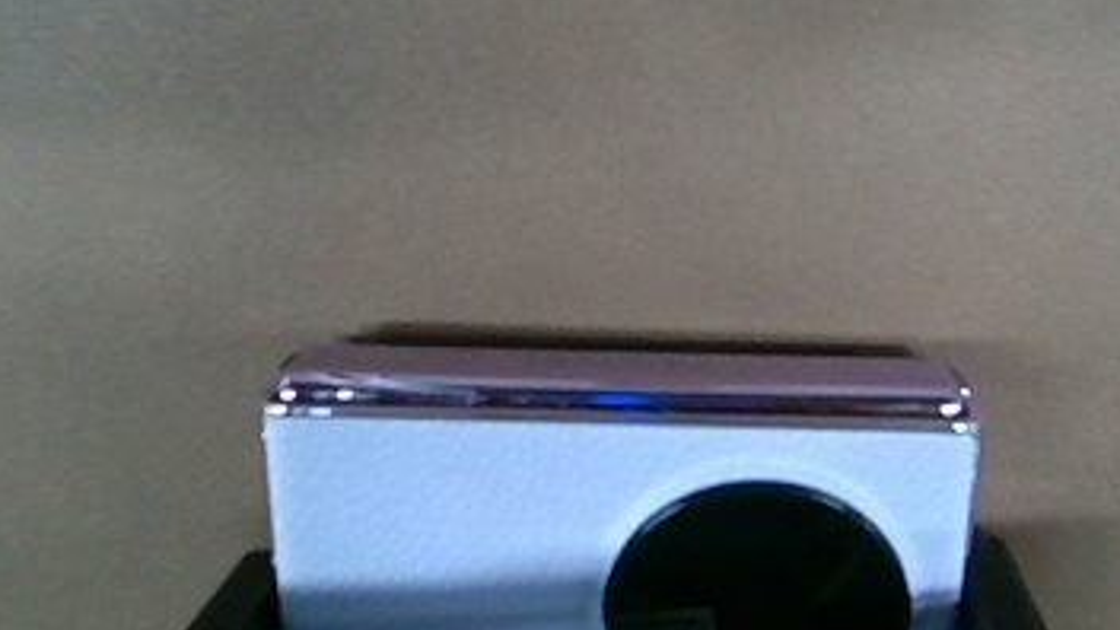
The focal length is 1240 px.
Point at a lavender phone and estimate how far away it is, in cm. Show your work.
Location: (622, 587)
Endpoints: (284, 615), (952, 615)
Apparent span = 952 - 284 = 668 px
True span ~ 7.0 cm
Distance = focal length * true span / apparent span = 1240 * 7.0 / 668 = 13.0 cm
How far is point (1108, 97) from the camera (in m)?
0.129
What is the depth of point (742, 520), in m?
0.124
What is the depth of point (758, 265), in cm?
13.4
